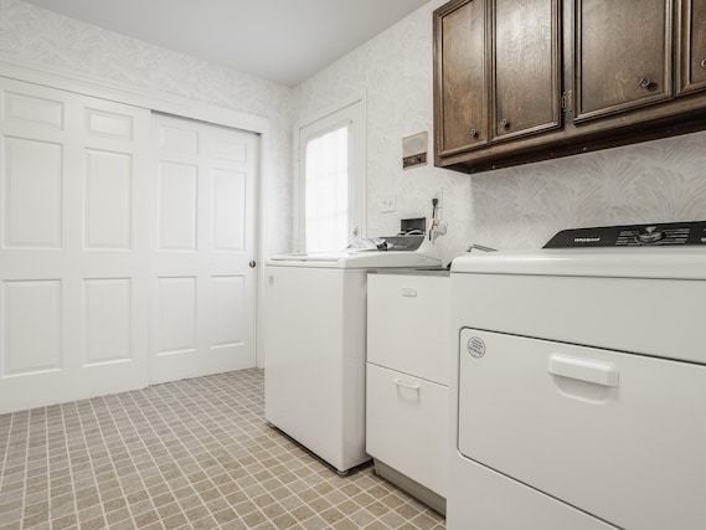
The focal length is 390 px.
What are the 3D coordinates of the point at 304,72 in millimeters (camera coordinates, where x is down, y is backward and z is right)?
(-1568, -3192, -400)

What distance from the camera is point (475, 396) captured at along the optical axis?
111cm

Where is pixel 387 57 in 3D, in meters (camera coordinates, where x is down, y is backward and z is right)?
(-1.34, -2.55, 0.22)

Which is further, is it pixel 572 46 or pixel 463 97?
pixel 463 97

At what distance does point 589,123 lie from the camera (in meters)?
1.39

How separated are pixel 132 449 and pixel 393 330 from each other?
4.66ft

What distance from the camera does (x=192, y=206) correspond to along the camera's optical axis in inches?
118

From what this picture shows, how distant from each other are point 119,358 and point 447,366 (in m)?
2.34

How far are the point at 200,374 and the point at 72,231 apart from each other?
137 cm

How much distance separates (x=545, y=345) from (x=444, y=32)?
150 cm

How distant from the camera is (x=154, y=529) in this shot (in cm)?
133

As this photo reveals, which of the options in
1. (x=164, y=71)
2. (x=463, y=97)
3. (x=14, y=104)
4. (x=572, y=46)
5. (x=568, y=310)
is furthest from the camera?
(x=164, y=71)

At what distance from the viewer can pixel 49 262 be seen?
239cm

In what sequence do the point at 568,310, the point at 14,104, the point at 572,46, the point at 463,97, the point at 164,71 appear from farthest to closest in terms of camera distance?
the point at 164,71
the point at 14,104
the point at 463,97
the point at 572,46
the point at 568,310

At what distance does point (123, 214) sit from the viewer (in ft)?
8.75

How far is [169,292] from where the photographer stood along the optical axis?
9.54 ft

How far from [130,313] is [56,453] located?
3.50ft

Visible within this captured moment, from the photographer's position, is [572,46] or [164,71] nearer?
[572,46]

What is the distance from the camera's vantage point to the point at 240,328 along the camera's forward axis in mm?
3272

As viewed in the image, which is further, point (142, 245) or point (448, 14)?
point (142, 245)

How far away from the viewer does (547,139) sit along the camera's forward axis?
1.49 metres

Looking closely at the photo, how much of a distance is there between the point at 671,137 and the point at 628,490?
124 cm

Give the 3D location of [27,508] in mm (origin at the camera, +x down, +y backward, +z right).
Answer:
(906, -1414, -1212)
